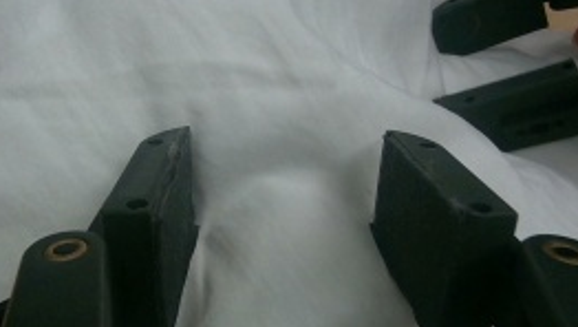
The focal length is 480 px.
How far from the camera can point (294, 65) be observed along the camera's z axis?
0.130 meters

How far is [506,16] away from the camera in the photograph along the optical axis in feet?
0.621

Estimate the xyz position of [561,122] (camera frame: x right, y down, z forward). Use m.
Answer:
(0.079, -0.012, 0.147)

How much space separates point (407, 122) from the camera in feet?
0.395

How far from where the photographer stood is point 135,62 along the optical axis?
0.110 metres

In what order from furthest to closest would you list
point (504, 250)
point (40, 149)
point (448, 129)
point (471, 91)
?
1. point (471, 91)
2. point (448, 129)
3. point (40, 149)
4. point (504, 250)

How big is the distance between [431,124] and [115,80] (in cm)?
7.7

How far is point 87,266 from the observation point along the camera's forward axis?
6.4cm

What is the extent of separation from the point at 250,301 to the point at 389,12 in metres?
0.101

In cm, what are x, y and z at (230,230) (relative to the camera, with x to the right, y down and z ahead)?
(-1.3, 1.5, 10.5)

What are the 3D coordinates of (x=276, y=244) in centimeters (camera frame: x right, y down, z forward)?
(-0.3, 1.6, 9.9)

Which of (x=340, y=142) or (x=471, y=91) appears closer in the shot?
(x=340, y=142)

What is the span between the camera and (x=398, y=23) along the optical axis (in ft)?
0.517

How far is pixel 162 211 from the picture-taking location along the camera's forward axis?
0.076 meters

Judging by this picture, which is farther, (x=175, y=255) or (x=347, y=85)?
(x=347, y=85)

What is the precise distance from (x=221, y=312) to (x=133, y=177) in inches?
1.33

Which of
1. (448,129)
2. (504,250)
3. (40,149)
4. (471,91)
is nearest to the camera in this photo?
(504,250)

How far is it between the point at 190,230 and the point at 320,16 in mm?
77

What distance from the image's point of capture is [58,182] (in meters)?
0.099

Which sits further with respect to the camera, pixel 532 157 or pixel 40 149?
pixel 532 157

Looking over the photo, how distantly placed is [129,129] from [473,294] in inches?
3.01

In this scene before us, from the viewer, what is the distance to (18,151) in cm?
10.0
